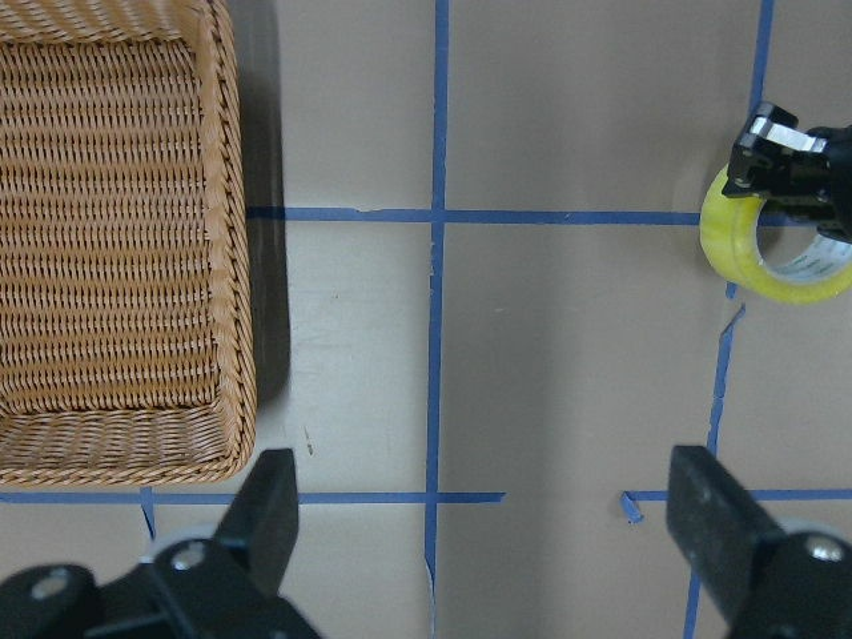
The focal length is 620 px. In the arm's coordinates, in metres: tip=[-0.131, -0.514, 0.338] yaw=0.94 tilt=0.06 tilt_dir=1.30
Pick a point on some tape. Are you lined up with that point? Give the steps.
Tape: pixel (818, 276)
Where the gripper would land: (435, 289)
Offset right in the picture ≈ 0.269 m
Offset up in the picture ≈ 0.010 m
Picture right, in the arm's axes = (cos(yaw), sin(yaw)) = (cos(0.94), sin(0.94)) = (0.590, 0.808)
Picture up, in the arm's axes = (-sin(yaw), cos(yaw)) = (-0.808, 0.590)
Move = offset right × picture right + offset up × picture up = 0.269 × (0.590, 0.808) + 0.010 × (-0.808, 0.590) = (0.151, 0.223) m
Target = tip + move = (-0.131, -0.514) + (0.151, 0.223) = (0.020, -0.291) m
Length of the move = √(0.151² + 0.223²) = 0.269 m
Lined up (within 0.02 m)? 0.269 ≥ 0.02, so no
